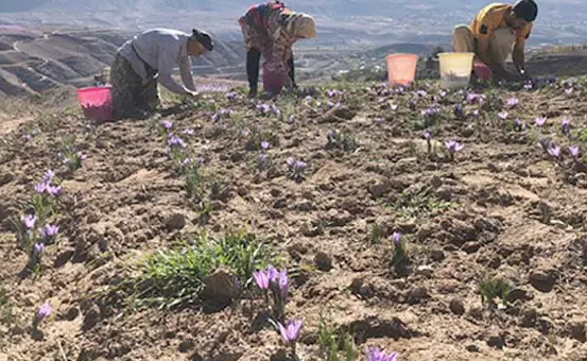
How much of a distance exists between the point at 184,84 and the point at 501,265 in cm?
595

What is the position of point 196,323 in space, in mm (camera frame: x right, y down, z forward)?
(-377, 558, 2247)

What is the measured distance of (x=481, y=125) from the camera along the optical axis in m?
4.71

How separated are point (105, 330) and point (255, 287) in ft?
2.03

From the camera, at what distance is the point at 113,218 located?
11.0 feet

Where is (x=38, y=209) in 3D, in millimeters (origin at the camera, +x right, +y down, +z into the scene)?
(-1563, 179, 3558)

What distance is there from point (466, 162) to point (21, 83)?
46.3 meters

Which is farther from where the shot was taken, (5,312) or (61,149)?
(61,149)

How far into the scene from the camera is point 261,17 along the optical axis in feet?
25.2

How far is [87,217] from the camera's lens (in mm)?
3405

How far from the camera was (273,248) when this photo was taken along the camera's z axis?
2706 millimetres

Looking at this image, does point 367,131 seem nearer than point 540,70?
Yes

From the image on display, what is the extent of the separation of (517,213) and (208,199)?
1.79m

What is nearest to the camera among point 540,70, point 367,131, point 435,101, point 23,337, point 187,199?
point 23,337

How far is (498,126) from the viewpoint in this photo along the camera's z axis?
15.2 feet

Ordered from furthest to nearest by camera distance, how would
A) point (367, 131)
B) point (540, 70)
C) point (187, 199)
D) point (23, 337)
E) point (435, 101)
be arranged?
point (540, 70) > point (435, 101) > point (367, 131) > point (187, 199) > point (23, 337)

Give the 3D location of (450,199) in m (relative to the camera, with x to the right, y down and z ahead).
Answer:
(0.86, 0.10, 3.11)

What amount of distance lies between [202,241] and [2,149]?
14.6 ft

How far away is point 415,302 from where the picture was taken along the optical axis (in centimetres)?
226

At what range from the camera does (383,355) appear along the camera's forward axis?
1735 millimetres

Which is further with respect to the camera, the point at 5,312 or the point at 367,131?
the point at 367,131

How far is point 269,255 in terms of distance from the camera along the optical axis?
102 inches

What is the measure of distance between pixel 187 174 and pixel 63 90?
41.4ft
